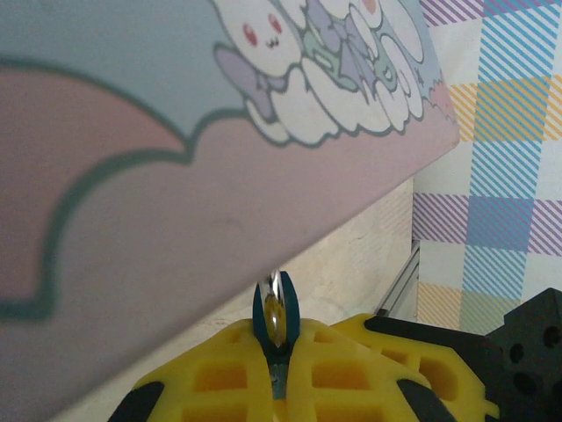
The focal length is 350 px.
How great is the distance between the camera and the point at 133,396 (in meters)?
0.058

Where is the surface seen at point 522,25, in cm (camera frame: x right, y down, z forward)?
(33.8, -25.6, 46.8)

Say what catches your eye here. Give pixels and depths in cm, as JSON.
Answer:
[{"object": "padlock", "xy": [275, 314], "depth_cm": 8.2}]

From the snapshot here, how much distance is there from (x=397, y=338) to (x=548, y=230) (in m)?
0.561

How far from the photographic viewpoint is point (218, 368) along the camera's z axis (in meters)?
0.070

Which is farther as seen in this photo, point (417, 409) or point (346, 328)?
point (346, 328)

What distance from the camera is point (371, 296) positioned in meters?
0.422

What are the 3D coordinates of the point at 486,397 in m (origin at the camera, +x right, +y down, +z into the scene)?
(0.057, 0.050, 0.092)

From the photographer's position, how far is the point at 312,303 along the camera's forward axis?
290 millimetres

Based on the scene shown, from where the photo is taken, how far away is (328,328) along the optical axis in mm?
84

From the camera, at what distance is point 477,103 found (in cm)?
52.1

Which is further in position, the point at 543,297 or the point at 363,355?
the point at 543,297

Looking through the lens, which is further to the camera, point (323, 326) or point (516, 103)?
point (516, 103)

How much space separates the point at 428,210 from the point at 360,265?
29.9 centimetres

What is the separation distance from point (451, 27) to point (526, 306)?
53.1 cm

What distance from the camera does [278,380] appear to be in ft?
0.247

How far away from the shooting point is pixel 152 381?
0.062m

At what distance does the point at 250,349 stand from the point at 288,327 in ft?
0.036
